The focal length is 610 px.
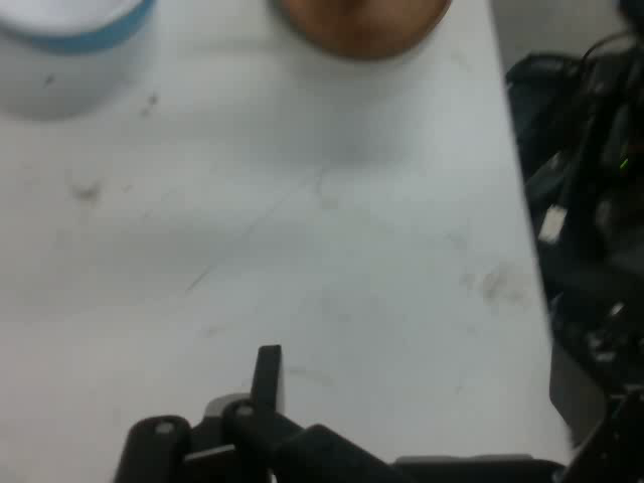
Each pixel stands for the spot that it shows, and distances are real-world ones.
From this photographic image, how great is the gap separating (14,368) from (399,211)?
283 millimetres

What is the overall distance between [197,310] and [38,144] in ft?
0.551

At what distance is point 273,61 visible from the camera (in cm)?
47.1

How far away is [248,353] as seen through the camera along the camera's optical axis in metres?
0.416

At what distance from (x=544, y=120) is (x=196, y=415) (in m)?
0.669

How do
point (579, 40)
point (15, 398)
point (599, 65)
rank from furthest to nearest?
point (579, 40) → point (599, 65) → point (15, 398)

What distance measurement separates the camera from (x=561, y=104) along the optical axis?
844mm

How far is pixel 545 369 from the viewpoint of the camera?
0.428 meters

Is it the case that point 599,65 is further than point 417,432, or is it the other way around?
point 599,65

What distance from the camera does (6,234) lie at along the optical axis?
425 millimetres

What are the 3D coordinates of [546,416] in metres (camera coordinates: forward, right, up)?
(0.421, 0.154, -0.120)

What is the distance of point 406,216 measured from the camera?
0.447m

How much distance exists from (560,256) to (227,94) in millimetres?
537

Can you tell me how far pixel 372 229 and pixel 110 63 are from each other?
0.233m

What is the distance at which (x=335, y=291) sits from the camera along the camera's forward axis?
1.412 feet

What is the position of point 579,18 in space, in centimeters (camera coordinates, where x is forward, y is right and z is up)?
(119.3, 49.8, 43.2)

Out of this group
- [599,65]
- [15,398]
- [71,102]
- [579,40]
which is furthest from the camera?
[579,40]

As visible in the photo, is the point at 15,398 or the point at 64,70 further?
the point at 64,70

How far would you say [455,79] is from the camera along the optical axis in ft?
1.564

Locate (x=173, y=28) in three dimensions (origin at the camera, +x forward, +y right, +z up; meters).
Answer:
(0.472, -0.115, 0.164)

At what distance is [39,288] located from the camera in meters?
0.418

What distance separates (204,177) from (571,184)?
0.545 m

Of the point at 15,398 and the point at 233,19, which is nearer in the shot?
the point at 15,398
